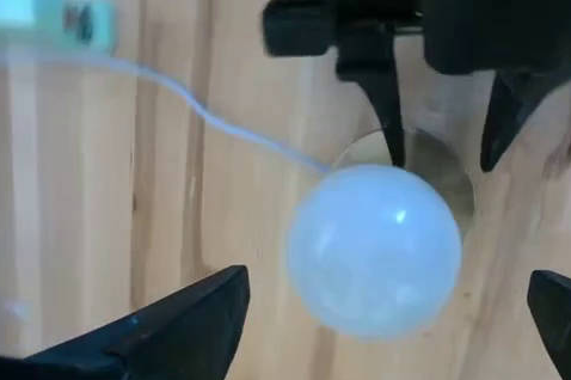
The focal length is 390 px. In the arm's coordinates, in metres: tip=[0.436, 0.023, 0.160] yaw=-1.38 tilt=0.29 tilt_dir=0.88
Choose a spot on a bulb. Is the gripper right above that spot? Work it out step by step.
Bulb: at (358, 290)
Spot straight below the gripper: (382, 273)
Offset right in the picture ≈ -0.007 m
Offset up in the picture ≈ -0.006 m
Picture right, in the arm's axes = (cos(yaw), sin(yaw)) = (cos(-1.38), sin(-1.38)) = (0.190, -0.982)
Picture up, in the arm's axes = (-sin(yaw), cos(yaw)) = (0.982, 0.190)
Move = offset right × picture right + offset up × picture up = -0.007 × (0.190, -0.982) + (-0.006) × (0.982, 0.190) = (-0.007, 0.006) m
Goal = tip + move = (0.436, 0.023) + (-0.007, 0.006) = (0.429, 0.029) m
Length of the move = √((-0.007)² + 0.006²) = 0.009 m
Lined up (within 0.02 m)? 0.009 < 0.02, so yes
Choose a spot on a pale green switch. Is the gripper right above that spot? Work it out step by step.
Pale green switch: at (65, 24)
Spot straight below the gripper: (382, 273)
Offset right in the picture ≈ -0.220 m
Offset up in the picture ≈ 0.130 m
Picture right, in the arm's axes = (cos(yaw), sin(yaw)) = (cos(-1.38), sin(-1.38)) = (0.190, -0.982)
Picture up, in the arm's axes = (-sin(yaw), cos(yaw)) = (0.982, 0.190)
Move = offset right × picture right + offset up × picture up = -0.220 × (0.190, -0.982) + 0.130 × (0.982, 0.190) = (0.086, 0.241) m
Goal = tip + move = (0.436, 0.023) + (0.086, 0.241) = (0.522, 0.264) m
Length of the move = √(0.086² + 0.241²) = 0.256 m
Lined up (within 0.02 m)? 0.256 ≥ 0.02, so no
